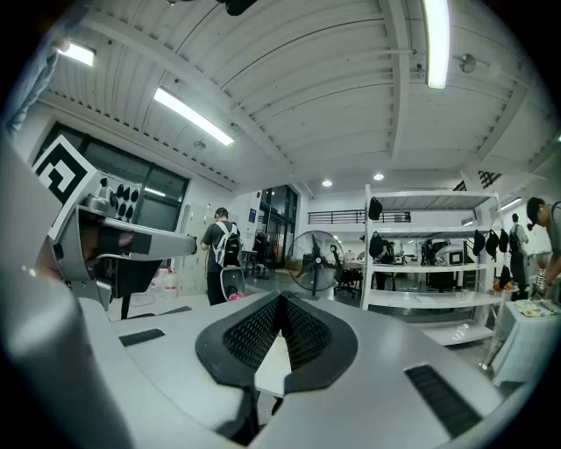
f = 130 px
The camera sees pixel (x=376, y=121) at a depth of 1.3 m.
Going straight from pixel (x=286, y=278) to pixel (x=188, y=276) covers 2.9 m.
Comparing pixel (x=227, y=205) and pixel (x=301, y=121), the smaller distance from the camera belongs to pixel (x=301, y=121).
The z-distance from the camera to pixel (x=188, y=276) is 2.2 m.
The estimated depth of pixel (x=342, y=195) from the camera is 7.2 m.
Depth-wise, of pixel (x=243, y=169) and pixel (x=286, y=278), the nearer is pixel (x=243, y=169).
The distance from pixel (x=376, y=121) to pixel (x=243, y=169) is 2.7 m.
